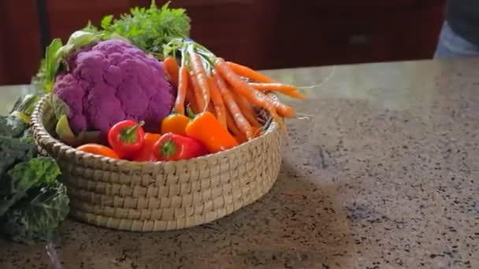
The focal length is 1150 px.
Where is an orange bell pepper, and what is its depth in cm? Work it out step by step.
Position in the image: (210, 133)
Edge pixels: (191, 120), (233, 146)
Span in pixels = √((233 − 191)² + (146 − 120)²) = 49 px
Actual span ≈ 6.7 cm
Depth = focal length × actual span / span in pixels = 1150 × 6.7 / 49 = 157.2 cm
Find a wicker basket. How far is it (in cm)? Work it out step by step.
Position in the image: (159, 182)
Edge pixels: (62, 178), (272, 182)
Span in pixels = √((272 − 62)² + (182 − 178)²) = 210 px
Actual span ≈ 27.8 cm
Depth = focal length × actual span / span in pixels = 1150 × 27.8 / 210 = 152.2 cm
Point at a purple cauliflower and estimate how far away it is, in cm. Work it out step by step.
Position in the image: (114, 88)
Edge pixels: (54, 83), (174, 91)
Span in pixels = √((174 − 54)² + (91 − 83)²) = 120 px
Actual span ≈ 16.8 cm
Depth = focal length × actual span / span in pixels = 1150 × 16.8 / 120 = 161.0 cm
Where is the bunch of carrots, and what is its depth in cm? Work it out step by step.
Position in the image: (224, 90)
Edge pixels: (163, 60), (289, 117)
Span in pixels = √((289 − 163)² + (117 − 60)²) = 138 px
Actual span ≈ 20.3 cm
Depth = focal length × actual span / span in pixels = 1150 × 20.3 / 138 = 169.2 cm
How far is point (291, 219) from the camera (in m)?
1.574
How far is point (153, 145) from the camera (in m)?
1.530
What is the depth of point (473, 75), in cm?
207.4
